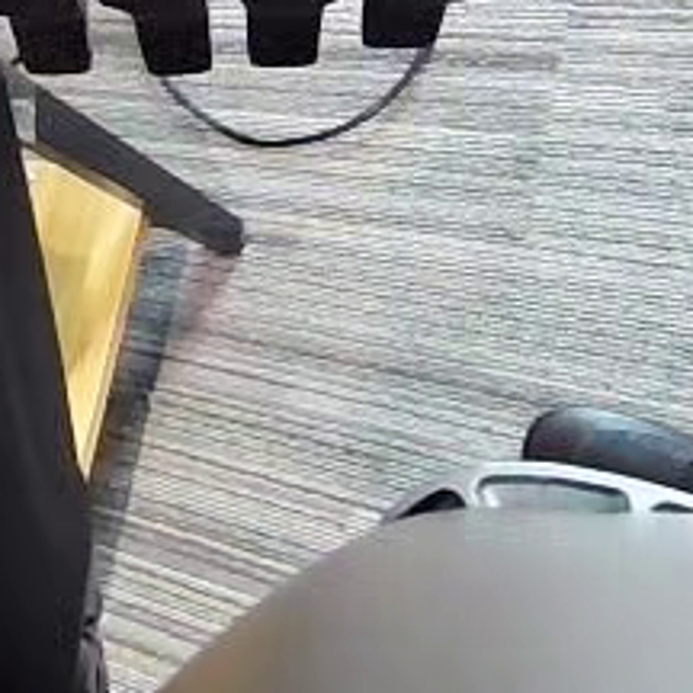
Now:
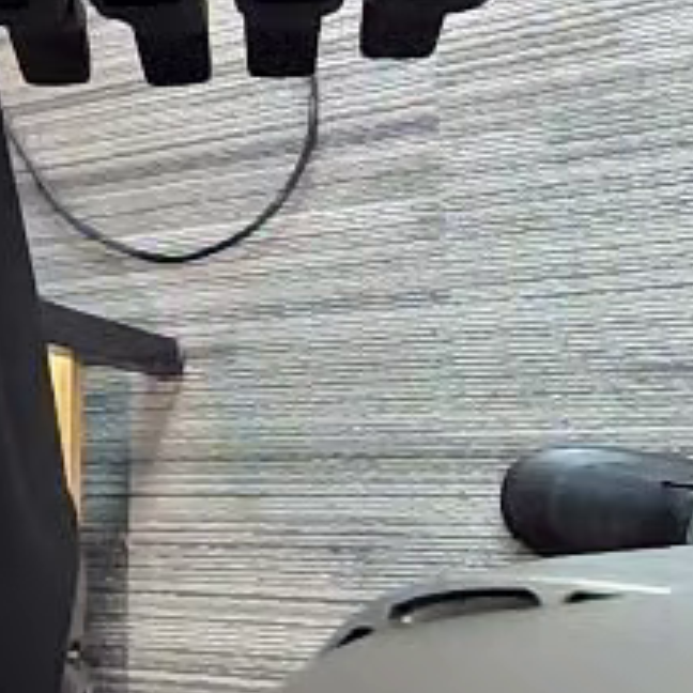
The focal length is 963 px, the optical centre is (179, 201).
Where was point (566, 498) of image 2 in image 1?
[589, 456]
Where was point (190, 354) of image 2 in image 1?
[253, 237]
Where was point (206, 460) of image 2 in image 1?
[244, 341]
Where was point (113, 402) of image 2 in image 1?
[168, 266]
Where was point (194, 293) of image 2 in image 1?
[270, 179]
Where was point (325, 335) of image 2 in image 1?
[390, 249]
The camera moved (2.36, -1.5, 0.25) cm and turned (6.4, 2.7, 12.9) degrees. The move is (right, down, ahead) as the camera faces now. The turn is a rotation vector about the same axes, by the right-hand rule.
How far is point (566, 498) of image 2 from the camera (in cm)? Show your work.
Match in image 1: (589, 456)
Lens distortion: small
With the camera's turn undone = (589, 456) rotated by (-6.4, -2.7, -12.9) degrees = (607, 472)
Shift in x = 607 - 566 = 41 px
Pixels from centre = 607 - 179 = 428 px
Depth = (focal length * move right - pixels from centre * move ahead) / shift = (963 * 2.36 - 428 * 0.25) / 41 = (2272.68 - 107) / 41 = 2165.68 / 41 = 52.8 cm
